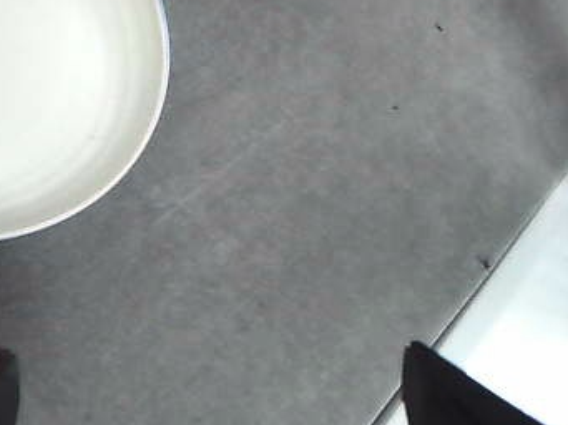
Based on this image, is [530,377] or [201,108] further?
[530,377]

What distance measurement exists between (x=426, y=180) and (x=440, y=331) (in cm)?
9.1

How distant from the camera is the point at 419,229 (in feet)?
1.46

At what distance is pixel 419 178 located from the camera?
458 mm

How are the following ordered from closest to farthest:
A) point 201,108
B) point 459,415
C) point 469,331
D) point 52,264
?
point 459,415
point 52,264
point 201,108
point 469,331

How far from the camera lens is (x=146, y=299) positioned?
34.9 cm

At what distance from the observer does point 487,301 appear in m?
0.45

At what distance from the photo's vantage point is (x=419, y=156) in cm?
46.4

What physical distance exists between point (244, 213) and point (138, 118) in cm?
8.4

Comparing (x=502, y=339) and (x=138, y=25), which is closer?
(x=138, y=25)

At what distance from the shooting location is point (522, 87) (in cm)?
53.2

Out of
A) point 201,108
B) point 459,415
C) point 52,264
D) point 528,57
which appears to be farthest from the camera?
point 528,57

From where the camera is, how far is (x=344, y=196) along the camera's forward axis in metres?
0.43

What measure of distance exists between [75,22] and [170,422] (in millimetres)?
191

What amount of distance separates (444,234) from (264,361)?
145 mm

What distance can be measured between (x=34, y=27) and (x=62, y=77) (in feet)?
0.09

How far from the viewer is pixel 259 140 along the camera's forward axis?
41.1 cm

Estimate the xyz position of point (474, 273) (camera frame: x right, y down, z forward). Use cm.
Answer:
(11.0, 3.5, 45.2)

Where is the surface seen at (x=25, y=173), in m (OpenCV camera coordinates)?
(-0.112, -0.017, 0.318)

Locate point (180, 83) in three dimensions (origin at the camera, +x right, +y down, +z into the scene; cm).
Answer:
(-5.5, -6.9, 39.6)

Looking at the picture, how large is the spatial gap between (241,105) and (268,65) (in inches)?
1.35

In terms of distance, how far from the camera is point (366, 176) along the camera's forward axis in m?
0.44

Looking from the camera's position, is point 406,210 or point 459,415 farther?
point 406,210
